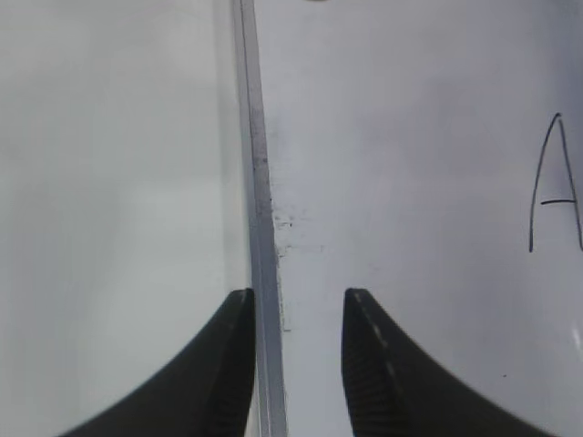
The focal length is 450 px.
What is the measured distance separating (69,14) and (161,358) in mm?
251

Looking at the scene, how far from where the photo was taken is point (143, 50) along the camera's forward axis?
0.328 meters

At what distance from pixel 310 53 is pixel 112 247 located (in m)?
0.199

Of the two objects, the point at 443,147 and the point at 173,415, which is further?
the point at 443,147

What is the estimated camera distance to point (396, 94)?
0.343m

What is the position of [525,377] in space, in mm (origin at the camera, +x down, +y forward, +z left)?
(113, 293, -151)

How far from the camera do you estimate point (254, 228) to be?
0.967 feet

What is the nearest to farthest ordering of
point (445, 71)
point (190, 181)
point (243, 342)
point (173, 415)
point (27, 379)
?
point (173, 415)
point (243, 342)
point (27, 379)
point (190, 181)
point (445, 71)

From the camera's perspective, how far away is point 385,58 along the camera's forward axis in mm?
352

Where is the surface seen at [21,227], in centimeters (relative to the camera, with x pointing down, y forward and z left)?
(1.5, 27.7, 16.6)

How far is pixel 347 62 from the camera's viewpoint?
34.5 cm

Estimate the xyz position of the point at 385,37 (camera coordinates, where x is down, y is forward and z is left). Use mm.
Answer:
(-132, 358, -75)

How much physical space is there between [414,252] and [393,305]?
0.040 metres

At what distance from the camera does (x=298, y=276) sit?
0.289 m

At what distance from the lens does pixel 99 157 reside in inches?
11.74

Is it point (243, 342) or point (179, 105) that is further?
point (179, 105)

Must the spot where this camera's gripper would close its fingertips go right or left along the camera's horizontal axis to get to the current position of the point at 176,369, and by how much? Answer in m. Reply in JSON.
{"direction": "left", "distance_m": 0.023}

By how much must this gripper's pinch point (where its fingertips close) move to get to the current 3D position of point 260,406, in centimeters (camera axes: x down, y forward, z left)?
(8.4, 14.5, 2.1)

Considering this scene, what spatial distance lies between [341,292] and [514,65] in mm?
241

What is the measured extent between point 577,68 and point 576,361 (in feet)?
0.778

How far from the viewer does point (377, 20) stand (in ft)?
1.187

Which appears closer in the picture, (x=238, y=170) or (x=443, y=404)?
(x=443, y=404)

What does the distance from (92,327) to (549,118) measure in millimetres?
363

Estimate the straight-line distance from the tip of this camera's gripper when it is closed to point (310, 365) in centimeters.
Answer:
16.7

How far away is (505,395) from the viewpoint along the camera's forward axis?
28.8 cm

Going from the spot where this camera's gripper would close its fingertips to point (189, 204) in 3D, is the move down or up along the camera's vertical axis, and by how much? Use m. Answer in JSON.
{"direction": "up", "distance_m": 0.035}

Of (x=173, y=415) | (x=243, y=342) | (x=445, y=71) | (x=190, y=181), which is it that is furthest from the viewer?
(x=445, y=71)
